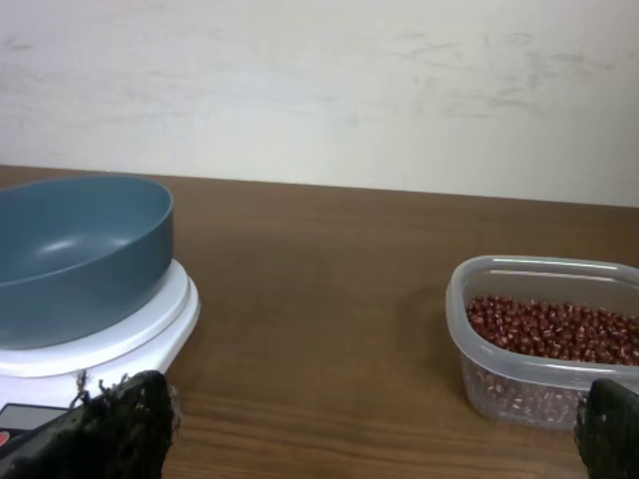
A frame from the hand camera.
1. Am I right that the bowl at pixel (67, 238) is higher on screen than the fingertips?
yes
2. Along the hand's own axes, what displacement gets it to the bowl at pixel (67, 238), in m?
left: 0.272 metres / down: 0.082 metres / forward: 0.262 metres
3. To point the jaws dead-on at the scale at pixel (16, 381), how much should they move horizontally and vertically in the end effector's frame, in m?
left: 0.236 metres / down: 0.127 metres
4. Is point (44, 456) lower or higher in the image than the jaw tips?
lower
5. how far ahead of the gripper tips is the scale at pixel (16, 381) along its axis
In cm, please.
14.0 centimetres
